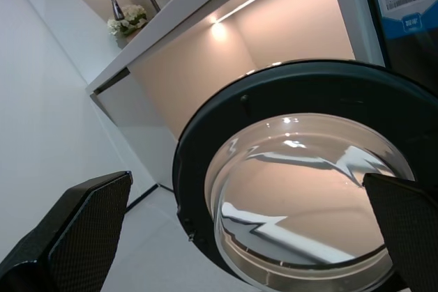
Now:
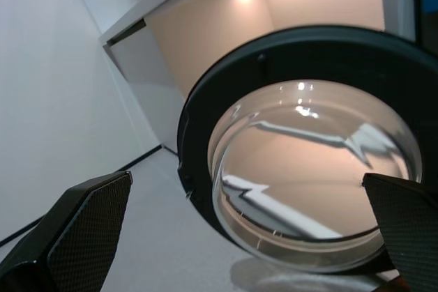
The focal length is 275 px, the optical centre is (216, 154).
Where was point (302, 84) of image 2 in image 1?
[287, 119]
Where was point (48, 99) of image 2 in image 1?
[40, 153]
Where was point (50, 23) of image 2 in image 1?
[37, 80]
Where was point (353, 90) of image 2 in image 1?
[336, 118]
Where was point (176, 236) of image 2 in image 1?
[183, 278]
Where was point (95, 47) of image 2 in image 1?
[82, 97]
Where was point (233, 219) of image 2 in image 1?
[239, 257]
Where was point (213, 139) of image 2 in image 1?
[208, 179]
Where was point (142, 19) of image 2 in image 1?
[126, 67]
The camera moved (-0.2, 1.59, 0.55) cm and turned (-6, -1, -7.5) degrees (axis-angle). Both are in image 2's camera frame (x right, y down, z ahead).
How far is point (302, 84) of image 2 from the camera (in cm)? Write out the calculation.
Match in image 1: (287, 119)
Lens distortion: small
Without the rotation = (287, 119) rotated by (6, 1, 7.5) degrees = (299, 99)
Disparity in y = 99 - 84 = 15 px
Pixels from centre = 99 - 154 = -55 px
Depth = (focal length * move down - pixels from centre * move ahead) / disparity = (275 * 1.59 - (-55) * 0.55) / 15 = (437.25 - (-30.25)) / 15 = 467.5 / 15 = 31.2 cm
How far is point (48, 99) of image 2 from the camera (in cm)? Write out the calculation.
Match in image 1: (40, 153)
Lens distortion: small
Without the rotation = (40, 153) rotated by (6, 1, 7.5) degrees = (48, 102)
Disparity in y = 102 - 99 = 3 px, too small to triangulate
Depth ≈ 138.3 cm
